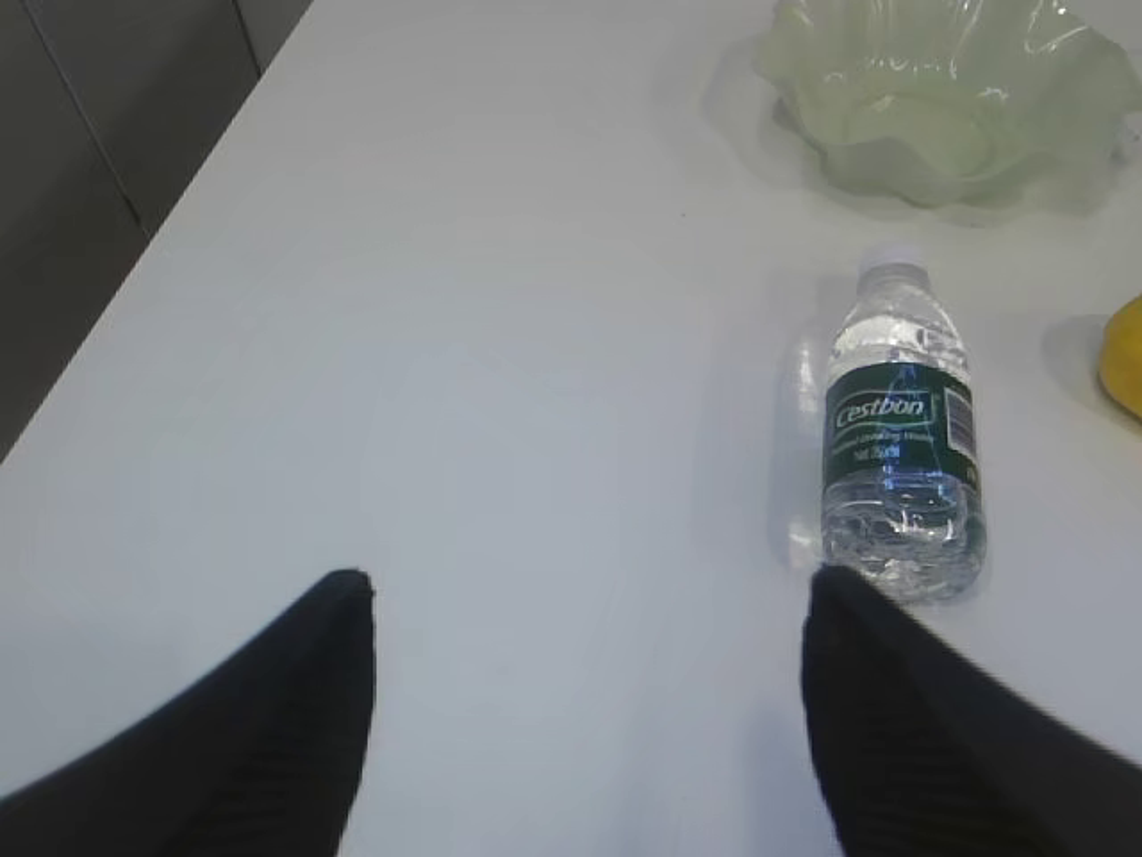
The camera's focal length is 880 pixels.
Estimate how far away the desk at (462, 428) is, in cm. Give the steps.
Real size ≈ 51.8 cm
Edges: (27, 428), (1130, 428)
Apparent size = 1130 - 27 = 1103 px
Distance from the camera = focal length × real size / apparent size = 880 × 51.8 / 1103 = 41.3 cm
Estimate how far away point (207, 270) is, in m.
0.481
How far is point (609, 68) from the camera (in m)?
0.605
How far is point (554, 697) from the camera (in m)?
0.338
